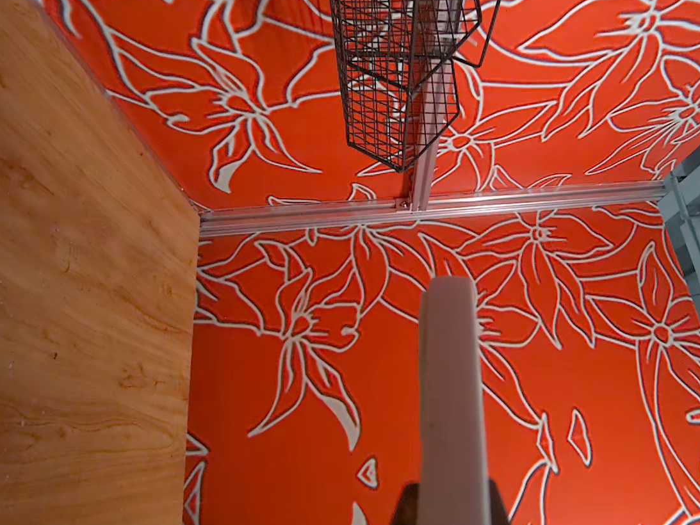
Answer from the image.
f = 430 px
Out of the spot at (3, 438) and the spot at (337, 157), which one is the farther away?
The farther one is the spot at (337, 157).
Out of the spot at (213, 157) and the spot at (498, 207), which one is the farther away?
The farther one is the spot at (498, 207).
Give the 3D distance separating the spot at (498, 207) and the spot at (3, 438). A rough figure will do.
Estimated: 766 mm.
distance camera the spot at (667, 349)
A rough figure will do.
About 727 mm.
